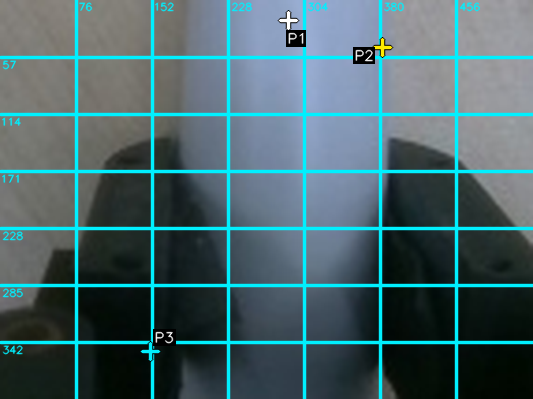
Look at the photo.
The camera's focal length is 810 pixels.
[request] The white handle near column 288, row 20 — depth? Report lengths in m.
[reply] 0.08
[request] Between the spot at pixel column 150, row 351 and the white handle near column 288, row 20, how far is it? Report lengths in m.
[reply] 0.03
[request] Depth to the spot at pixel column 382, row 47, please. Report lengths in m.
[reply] 0.09
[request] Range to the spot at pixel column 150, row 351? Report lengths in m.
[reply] 0.07
